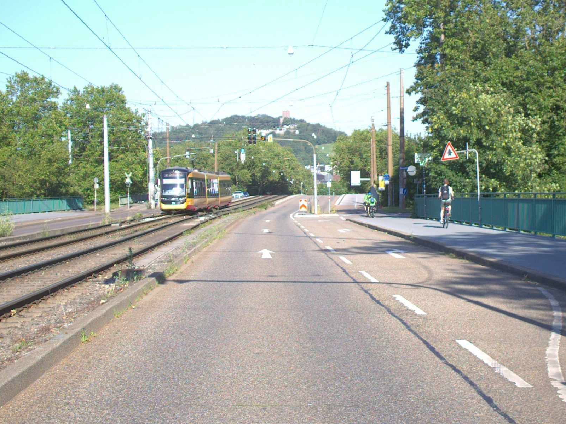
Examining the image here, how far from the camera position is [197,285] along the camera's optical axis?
2039 centimetres

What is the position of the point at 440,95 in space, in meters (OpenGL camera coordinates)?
(8.89, 6.54, -68.27)

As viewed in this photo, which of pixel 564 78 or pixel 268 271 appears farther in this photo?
pixel 564 78

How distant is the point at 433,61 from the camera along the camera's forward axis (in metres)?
79.0

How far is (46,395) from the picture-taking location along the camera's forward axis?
929 centimetres

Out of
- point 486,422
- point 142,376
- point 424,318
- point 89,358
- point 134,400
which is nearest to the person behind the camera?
point 486,422

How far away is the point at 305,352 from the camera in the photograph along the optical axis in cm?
1183

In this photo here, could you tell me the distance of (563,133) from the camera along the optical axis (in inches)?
2638

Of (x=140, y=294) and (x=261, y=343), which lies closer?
(x=261, y=343)

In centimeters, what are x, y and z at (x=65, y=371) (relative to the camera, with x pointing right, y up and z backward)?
(-187, -136, -1043)

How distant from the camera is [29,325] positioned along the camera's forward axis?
14.4m

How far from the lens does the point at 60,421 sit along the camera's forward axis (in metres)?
8.14

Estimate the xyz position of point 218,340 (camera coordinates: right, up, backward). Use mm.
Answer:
(-678, -1338, -12676)

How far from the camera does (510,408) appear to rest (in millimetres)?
8770

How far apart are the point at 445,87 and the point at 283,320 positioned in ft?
181

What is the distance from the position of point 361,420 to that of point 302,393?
1.15m

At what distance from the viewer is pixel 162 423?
26.8 ft

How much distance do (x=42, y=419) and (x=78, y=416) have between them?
0.26m

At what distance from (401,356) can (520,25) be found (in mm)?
59091

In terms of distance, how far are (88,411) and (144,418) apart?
46 cm

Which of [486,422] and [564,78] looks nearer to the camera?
[486,422]

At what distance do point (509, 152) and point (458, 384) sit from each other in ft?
163

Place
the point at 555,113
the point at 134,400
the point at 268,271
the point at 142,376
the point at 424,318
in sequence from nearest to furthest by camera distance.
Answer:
the point at 134,400
the point at 142,376
the point at 424,318
the point at 268,271
the point at 555,113
